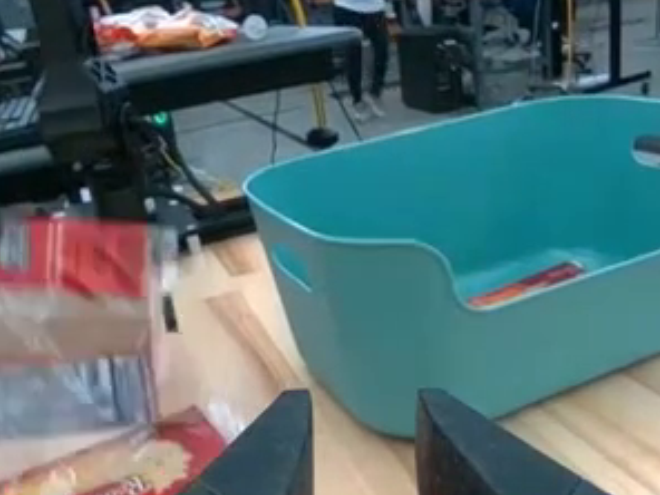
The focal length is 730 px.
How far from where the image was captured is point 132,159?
66.4cm

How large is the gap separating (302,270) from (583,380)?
165mm

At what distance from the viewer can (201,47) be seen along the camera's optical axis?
109.3cm

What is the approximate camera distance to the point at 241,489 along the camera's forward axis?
0.230 ft

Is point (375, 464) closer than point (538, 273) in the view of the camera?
Yes

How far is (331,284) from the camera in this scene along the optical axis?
13.48 inches

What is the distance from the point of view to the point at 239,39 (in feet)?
3.669

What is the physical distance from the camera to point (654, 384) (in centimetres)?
39.3

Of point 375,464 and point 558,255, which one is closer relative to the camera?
point 375,464

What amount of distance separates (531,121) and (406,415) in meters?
0.272

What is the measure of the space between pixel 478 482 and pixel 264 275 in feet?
1.778

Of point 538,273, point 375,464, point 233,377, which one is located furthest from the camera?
point 538,273

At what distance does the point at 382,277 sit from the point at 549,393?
0.130 meters

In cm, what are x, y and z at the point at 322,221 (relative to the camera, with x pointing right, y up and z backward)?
(-0.6, 1.7, -49.5)

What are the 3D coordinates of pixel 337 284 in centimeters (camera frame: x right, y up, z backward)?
(0.3, -1.8, -33.9)

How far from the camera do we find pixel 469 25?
4.466 metres

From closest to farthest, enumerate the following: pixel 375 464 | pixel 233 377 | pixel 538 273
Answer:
pixel 375 464, pixel 233 377, pixel 538 273

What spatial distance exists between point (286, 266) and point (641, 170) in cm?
25.7

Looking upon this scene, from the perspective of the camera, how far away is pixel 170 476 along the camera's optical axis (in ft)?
1.119

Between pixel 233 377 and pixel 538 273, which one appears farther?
pixel 538 273

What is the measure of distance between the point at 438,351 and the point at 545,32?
4583mm

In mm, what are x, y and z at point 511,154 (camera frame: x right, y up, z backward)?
(134, 67, -542)

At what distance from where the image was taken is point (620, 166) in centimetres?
51.0
